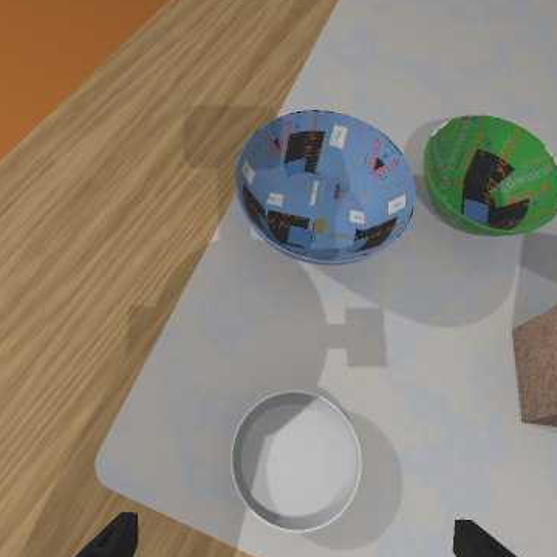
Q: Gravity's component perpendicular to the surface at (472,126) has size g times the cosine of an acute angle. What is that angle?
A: 69 deg
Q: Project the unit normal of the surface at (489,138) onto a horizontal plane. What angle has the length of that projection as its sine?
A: 64 deg
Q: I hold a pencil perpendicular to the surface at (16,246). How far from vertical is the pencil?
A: 0 deg
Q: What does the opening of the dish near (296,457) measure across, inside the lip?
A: 2.8 inches
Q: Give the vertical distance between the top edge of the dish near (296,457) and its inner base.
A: 0.5 inches
